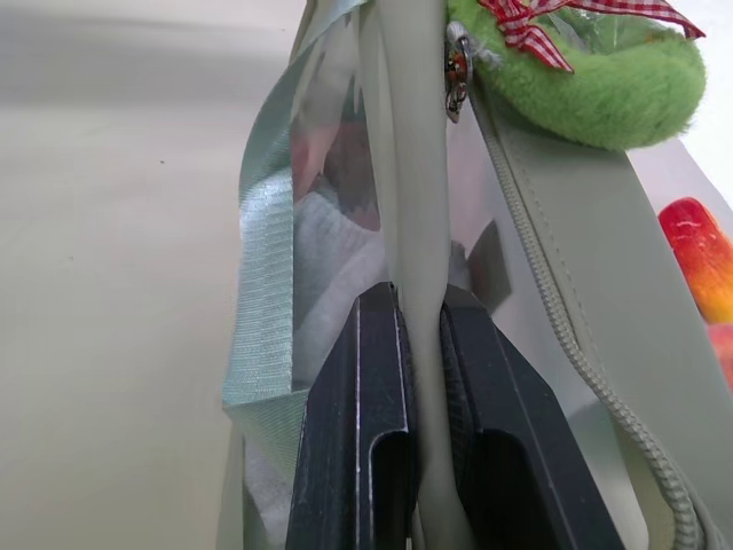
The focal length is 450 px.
larger camera distance point <425, 427> or point <699, 73>:
point <699, 73>
point <654, 49> vs point <574, 351> farther:
point <654, 49>
point <546, 234> distance to camera:
4 inches
point <528, 40> depth value:
4 inches
depth at point <694, 237>:
15 inches
